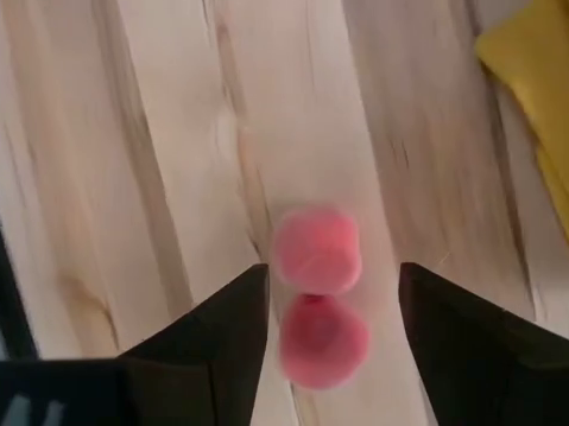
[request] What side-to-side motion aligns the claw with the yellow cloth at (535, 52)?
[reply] 6.0 cm right
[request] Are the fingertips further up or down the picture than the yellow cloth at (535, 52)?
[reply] down
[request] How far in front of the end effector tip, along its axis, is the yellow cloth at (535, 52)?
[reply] 3.0 cm
